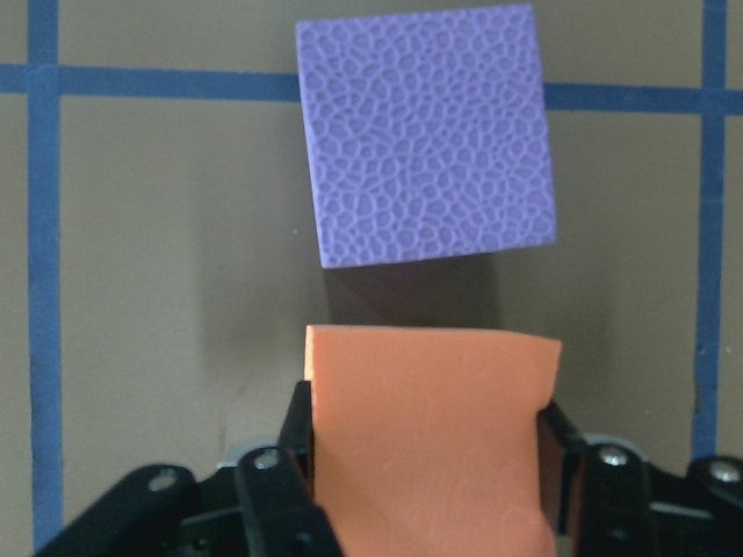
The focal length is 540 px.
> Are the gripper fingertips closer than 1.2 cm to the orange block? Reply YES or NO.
NO
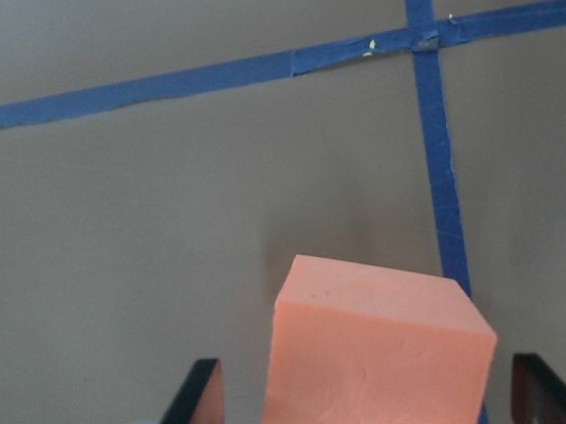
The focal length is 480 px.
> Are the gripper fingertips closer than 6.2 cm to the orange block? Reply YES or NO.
YES
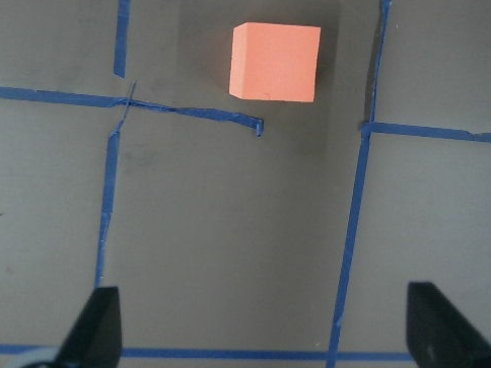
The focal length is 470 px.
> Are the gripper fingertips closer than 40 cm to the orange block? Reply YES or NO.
YES
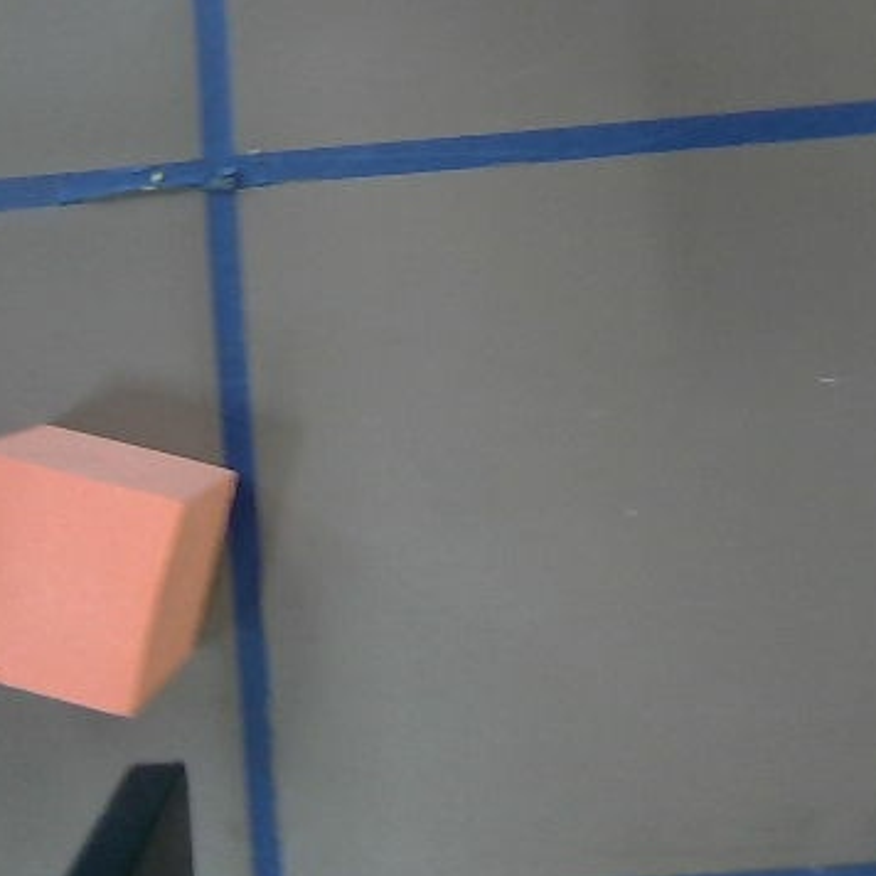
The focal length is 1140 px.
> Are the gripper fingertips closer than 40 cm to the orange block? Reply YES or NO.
YES
